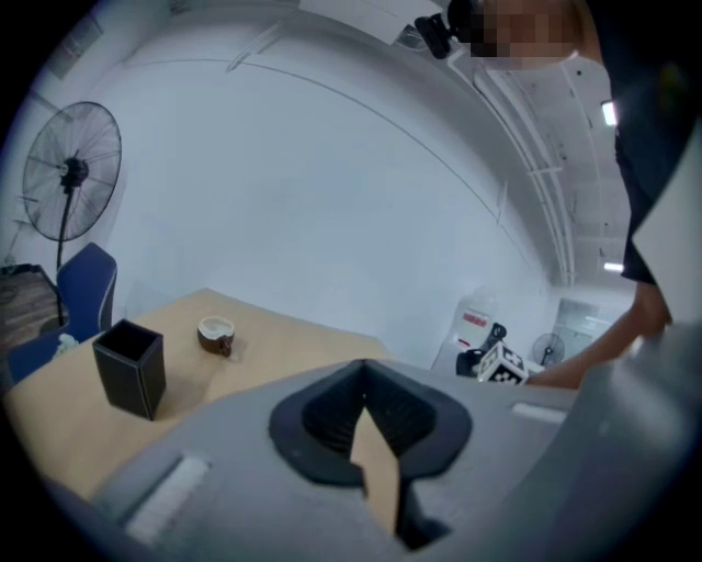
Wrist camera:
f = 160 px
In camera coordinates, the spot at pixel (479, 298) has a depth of 47.1 inches.
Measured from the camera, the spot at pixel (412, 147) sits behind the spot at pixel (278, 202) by 9.3 inches.
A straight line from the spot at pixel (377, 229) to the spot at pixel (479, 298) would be 40.4 inches long.
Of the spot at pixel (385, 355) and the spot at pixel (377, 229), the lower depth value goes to the spot at pixel (385, 355).
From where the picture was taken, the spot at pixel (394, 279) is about 41.1 inches away.
